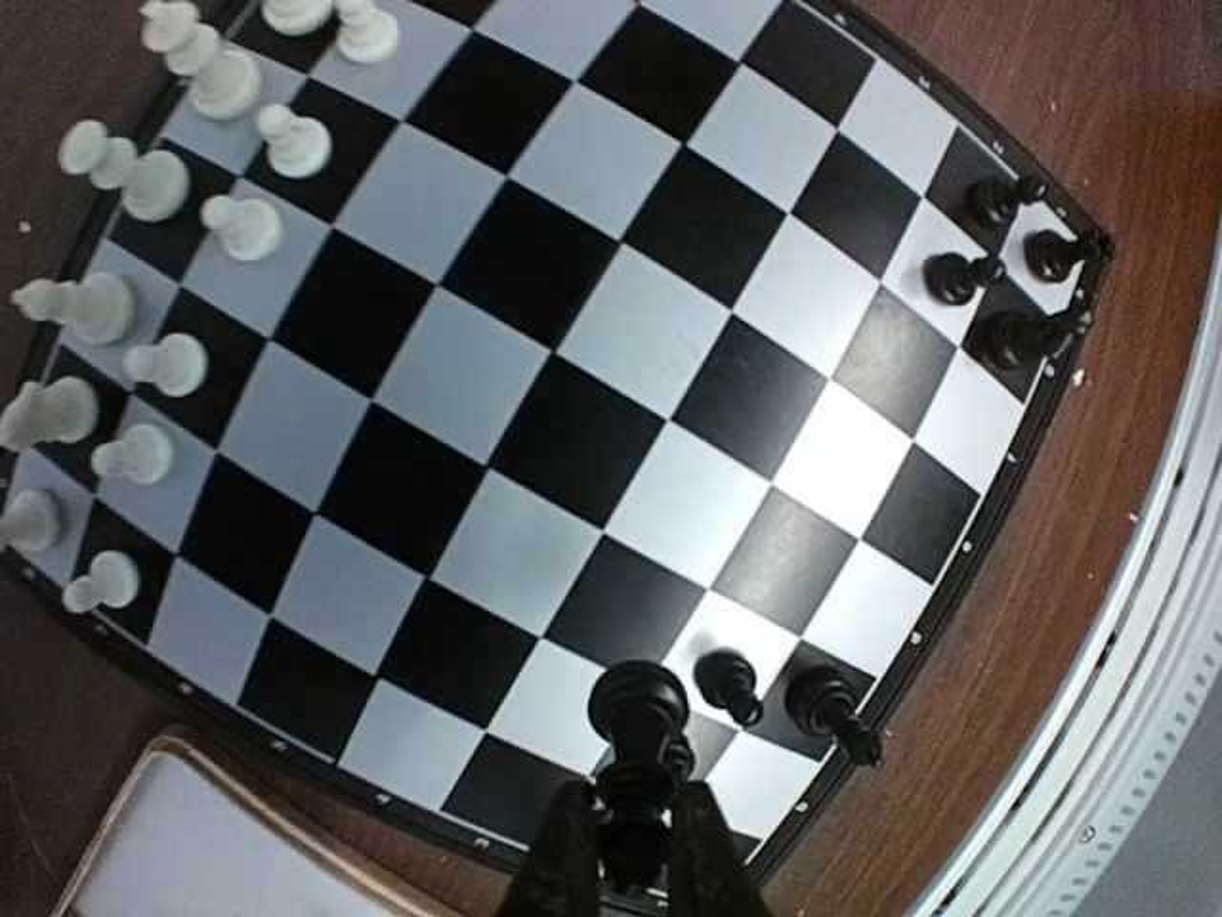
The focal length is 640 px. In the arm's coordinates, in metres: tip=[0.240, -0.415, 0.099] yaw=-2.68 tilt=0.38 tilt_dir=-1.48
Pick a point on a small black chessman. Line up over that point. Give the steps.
Small black chessman: at (621, 839)
Going straight down, the gripper lands at: (635, 810)
Offset right in the image ≈ -0.003 m
Offset up in the image ≈ 0.003 m
Image right, in the arm's axes = (cos(yaw), sin(yaw)) = (cos(-2.68), sin(-2.68)) = (-0.895, -0.445)
Image up, in the arm's axes = (-sin(yaw), cos(yaw)) = (0.445, -0.895)
Move = offset right × image right + offset up × image up = -0.003 × (-0.895, -0.445) + 0.003 × (0.445, -0.895) = (0.004, -0.001) m
New position = tip + move = (0.240, -0.415) + (0.004, -0.001) = (0.244, -0.416) m
Distance to move = √(0.004² + (-0.001)²) = 0.004 m
Lined up before the move (within 0.02 m)? 0.004 < 0.02, so yes
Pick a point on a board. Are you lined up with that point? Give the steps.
Board: at (592, 381)
Going straight down, the gripper lands at: (635, 810)
Offset right in the image ≈ 0.000 m
Offset up in the image ≈ 0.072 m
Image right, in the arm's axes = (cos(yaw), sin(yaw)) = (cos(-2.68), sin(-2.68)) = (-0.895, -0.445)
Image up, in the arm's axes = (-sin(yaw), cos(yaw)) = (0.445, -0.895)
Move = offset right × image right + offset up × image up = 0.000 × (-0.895, -0.445) + 0.072 × (0.445, -0.895) = (0.032, -0.064) m
New position = tip + move = (0.240, -0.415) + (0.032, -0.064) = (0.272, -0.479) m
Distance to move = √(0.032² + (-0.064)²) = 0.072 m
Lined up (within 0.02 m)? 0.072 ≥ 0.02, so no
